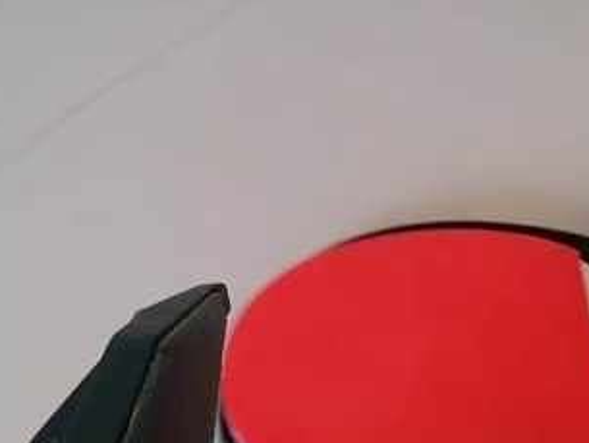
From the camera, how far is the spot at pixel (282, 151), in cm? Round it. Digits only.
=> 43
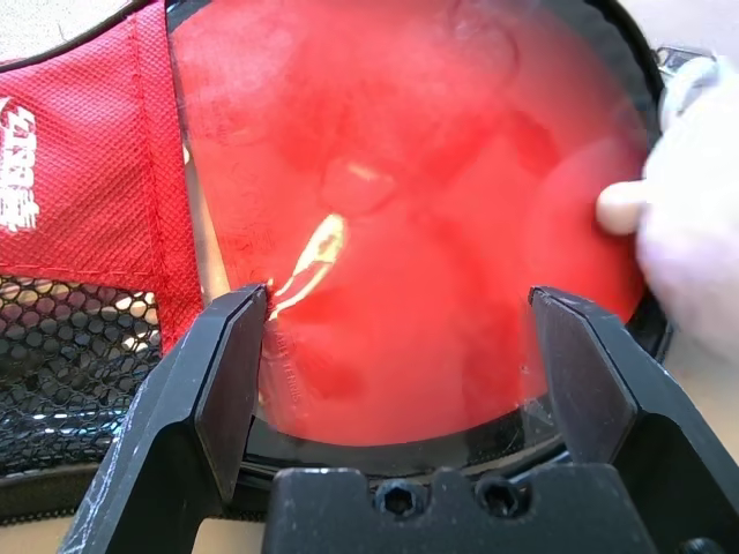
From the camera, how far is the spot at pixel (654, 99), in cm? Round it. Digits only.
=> 16
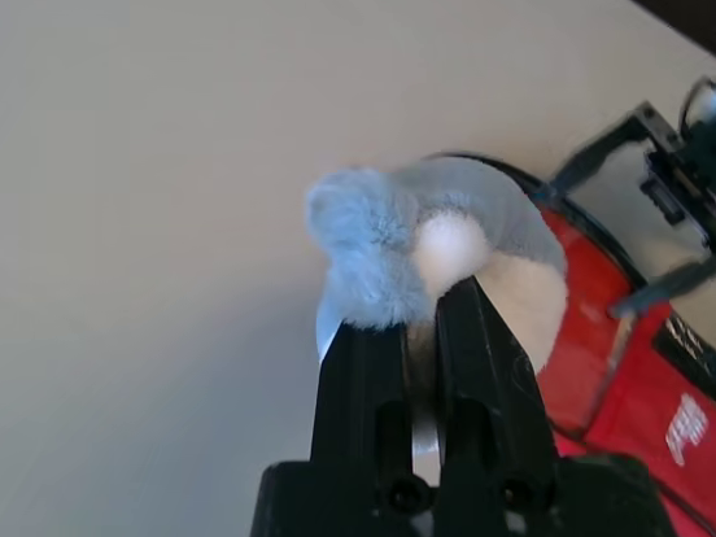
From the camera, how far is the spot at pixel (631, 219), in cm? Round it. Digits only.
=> 37
